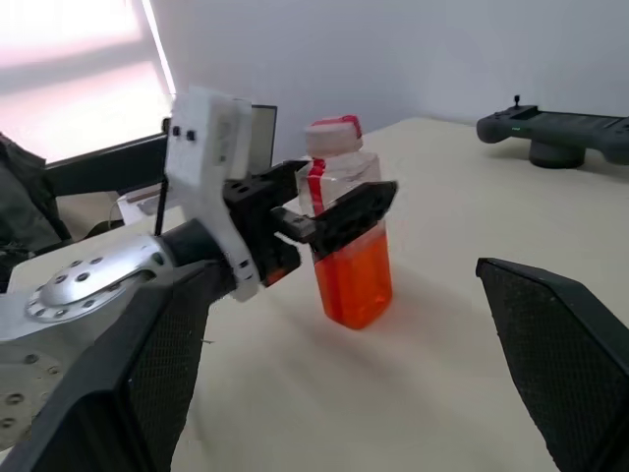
If you measured straight from pixel (436, 453) to pixel (107, 276) with a ruler, what would you get, in cm?
=> Approx. 20.1 cm.
Find the orange-red drink. Give the pixel, then the depth in cm.
=> (355, 280), 29.1 cm
Pixel (236, 263) is how far from the camera, in cm?
=> Approx. 21.9 cm.
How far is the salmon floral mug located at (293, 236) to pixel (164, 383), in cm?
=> I don't see any salmon floral mug in this image.
